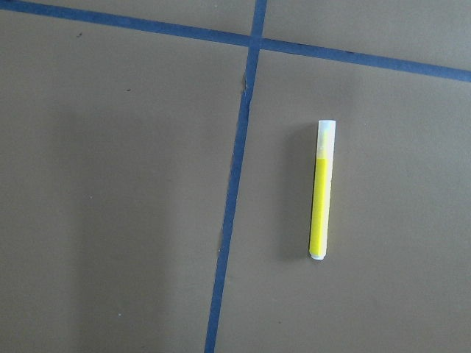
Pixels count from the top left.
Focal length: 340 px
Prompt: how big is the yellow pen lengthwise
(Unit: cm)
Response: ~13.4 centimeters

Prompt: How far is the yellow pen from me, looking through this camera? (Unit: cm)
Response: ~32.3 centimeters

Prompt: gripper aperture needed for the yellow pen? (Unit: cm)
Response: ~1.6 centimeters

